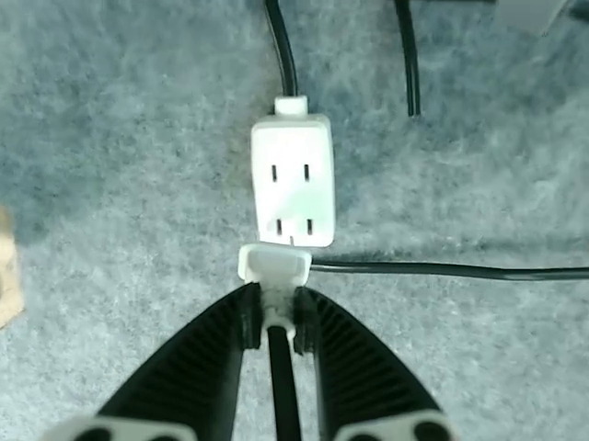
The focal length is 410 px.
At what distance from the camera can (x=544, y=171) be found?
6.29 inches

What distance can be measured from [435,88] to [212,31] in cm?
8.3

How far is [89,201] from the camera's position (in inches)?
7.22

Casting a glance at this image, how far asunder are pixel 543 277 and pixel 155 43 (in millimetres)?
173

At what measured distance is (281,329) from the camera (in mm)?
118

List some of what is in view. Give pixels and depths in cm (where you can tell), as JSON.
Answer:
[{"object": "grey carpet", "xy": [111, 139], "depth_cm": 17.0}, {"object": "white rectangular plastic outlet block", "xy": [292, 175], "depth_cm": 15.0}, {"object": "black cord", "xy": [283, 386]}, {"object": "thin black cable", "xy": [459, 270]}]

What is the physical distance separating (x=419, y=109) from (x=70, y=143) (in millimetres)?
140

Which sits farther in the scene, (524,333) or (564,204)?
(524,333)

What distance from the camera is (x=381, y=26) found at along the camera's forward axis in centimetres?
14.4

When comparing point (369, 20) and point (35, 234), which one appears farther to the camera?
point (35, 234)

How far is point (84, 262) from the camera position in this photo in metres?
0.197

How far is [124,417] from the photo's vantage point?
76 millimetres

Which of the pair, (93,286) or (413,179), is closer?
(413,179)

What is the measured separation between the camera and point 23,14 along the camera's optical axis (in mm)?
153

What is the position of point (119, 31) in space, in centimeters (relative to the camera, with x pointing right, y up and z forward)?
(-6.8, 7.0, 15.2)

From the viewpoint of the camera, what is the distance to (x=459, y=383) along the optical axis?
8.22 inches

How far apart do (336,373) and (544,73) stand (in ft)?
0.414

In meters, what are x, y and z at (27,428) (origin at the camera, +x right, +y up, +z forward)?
(-0.172, -0.128, 0.254)
